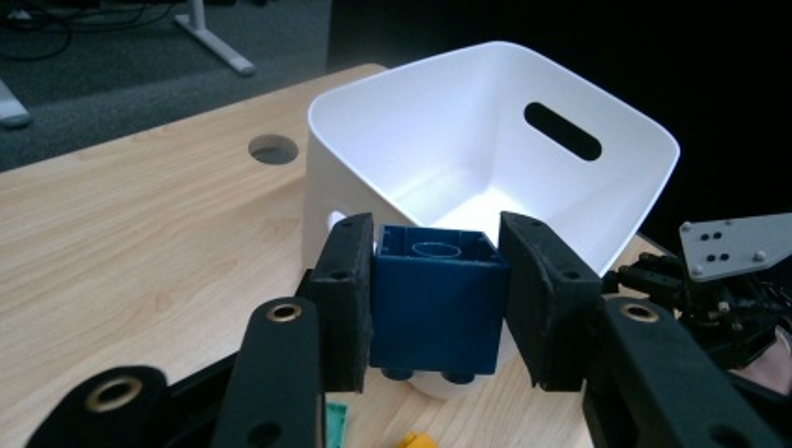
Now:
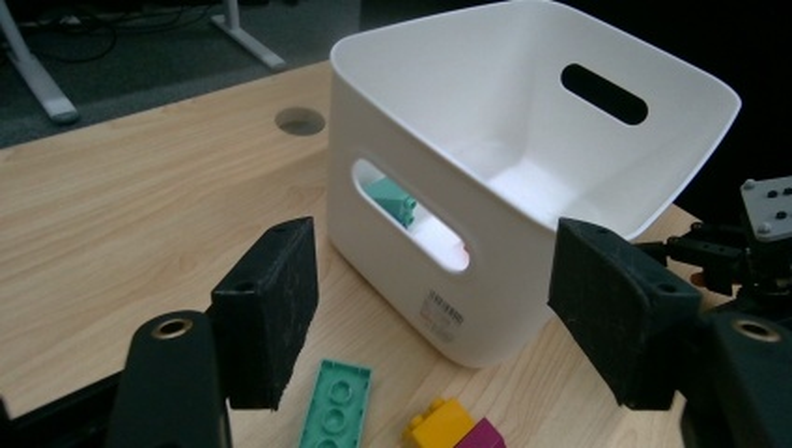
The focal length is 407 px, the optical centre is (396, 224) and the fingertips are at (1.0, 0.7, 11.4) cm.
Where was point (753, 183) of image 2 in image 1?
[689, 226]
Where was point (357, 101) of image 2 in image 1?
[329, 159]
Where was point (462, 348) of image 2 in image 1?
[430, 379]
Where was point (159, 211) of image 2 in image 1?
[133, 248]
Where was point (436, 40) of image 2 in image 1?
[404, 88]
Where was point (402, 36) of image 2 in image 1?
[371, 90]
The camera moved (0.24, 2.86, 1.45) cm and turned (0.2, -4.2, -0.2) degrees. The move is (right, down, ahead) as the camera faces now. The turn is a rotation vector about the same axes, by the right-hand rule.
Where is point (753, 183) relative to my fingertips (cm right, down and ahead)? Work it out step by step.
Same point in image 1: (689, 226)
Lens distortion: small
Corrected for the turn = (689, 226) rotated by (-0.2, 4.2, 0.2) degrees = (737, 229)
Shift in y = 229 - 183 = 46 px
Pixels from centre = 229 - 224 = 5 px
Depth = (focal length * move down - pixels from centre * move ahead) / shift = (407 * 2.86 - 5 * 1.45) / 46 = (1164.02 - 7.25) / 46 = 1156.77 / 46 = 25.1 cm
Right of the camera ~ 22.3 cm
Down from the camera ~ -2.5 cm
Offset = (right, down, depth) - fingertips = (22.3, -2.5, 25.1) - (1.0, 0.7, 11.4) = (21.3, -3.2, 13.7) cm
Would closing now pinch that exact spot? no
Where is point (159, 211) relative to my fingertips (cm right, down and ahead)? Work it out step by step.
Same point in image 1: (133, 248)
Lens distortion: small
Corrected for the turn = (133, 248) rotated by (-0.2, 4.2, 0.2) degrees = (173, 248)
Shift in y = 248 - 211 = 37 px
Pixels from centre = 248 - 224 = 24 px
Depth = (focal length * move down - pixels from centre * move ahead) / shift = (407 * 2.86 - 24 * 1.45) / 37 = (1164.02 - 34.8) / 37 = 1129.22 / 37 = 30.5 cm
Right of the camera = (x - centre x) * depth / focal length = (159 - 396) * 30.5 / 407 = -17.8 cm
Down from the camera = (y - centre y) * depth / focal length = (211 - 224) * 30.5 / 407 = -1.0 cm
Offset = (right, down, depth) - fingertips = (-17.8, -1.0, 30.5) - (1.0, 0.7, 11.4) = (-18.8, -1.7, 19.1) cm
Would closing now pinch that exact spot? no
